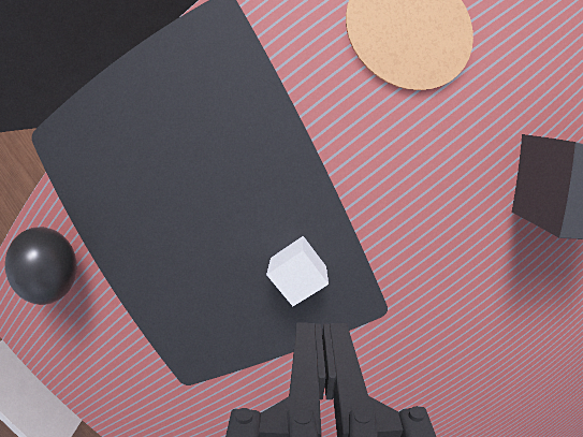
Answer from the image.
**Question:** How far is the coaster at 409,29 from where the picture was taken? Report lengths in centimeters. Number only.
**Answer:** 22

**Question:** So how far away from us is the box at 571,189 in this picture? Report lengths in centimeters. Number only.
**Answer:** 18

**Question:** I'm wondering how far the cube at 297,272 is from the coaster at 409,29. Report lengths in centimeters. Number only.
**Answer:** 20

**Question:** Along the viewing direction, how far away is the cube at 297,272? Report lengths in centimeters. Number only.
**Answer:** 24

